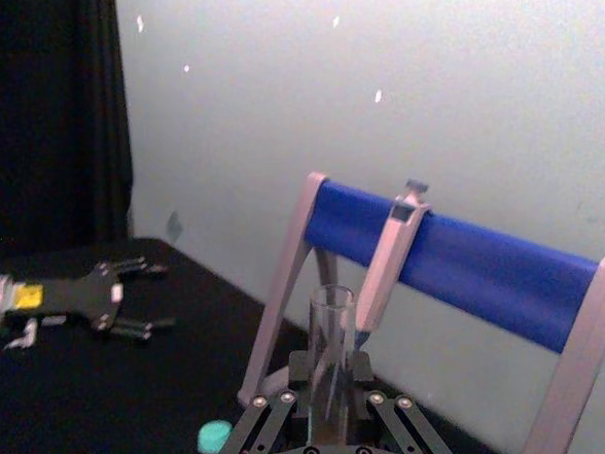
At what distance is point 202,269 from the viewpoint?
813 mm

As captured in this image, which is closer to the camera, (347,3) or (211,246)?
(347,3)

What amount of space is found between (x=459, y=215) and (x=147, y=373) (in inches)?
16.49

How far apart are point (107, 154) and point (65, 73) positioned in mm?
186

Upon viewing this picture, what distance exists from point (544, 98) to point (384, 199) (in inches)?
6.71

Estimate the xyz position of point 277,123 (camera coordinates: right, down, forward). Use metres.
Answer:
(-0.038, -0.157, 0.616)

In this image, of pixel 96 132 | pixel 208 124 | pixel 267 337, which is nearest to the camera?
pixel 267 337

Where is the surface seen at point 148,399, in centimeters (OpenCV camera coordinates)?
(-17.6, 19.8, 46.0)

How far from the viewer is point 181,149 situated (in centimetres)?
82.1

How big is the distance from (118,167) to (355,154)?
67.2 cm

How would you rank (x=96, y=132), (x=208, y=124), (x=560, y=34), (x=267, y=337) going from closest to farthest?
(x=560, y=34), (x=267, y=337), (x=208, y=124), (x=96, y=132)

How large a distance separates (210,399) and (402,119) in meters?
0.397

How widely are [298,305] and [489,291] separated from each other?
38.2 cm

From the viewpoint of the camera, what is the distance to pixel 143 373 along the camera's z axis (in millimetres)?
503

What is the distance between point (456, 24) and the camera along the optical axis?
40.7cm

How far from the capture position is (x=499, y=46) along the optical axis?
38.3 cm

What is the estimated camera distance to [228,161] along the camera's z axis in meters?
0.719

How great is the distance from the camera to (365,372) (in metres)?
0.145

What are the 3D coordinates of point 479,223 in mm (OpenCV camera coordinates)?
(189, -3, 426)

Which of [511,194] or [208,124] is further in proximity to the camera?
[208,124]

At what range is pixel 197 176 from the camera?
79.9cm

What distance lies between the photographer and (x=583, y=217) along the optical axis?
358 millimetres

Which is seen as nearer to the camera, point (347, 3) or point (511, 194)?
point (511, 194)
